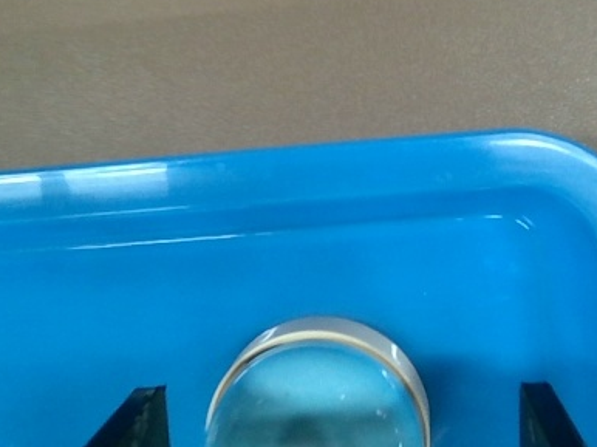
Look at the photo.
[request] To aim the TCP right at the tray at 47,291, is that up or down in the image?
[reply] Up.
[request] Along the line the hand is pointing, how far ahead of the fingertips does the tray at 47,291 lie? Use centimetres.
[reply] 2.4 cm.
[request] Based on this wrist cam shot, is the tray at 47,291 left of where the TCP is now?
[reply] Yes.
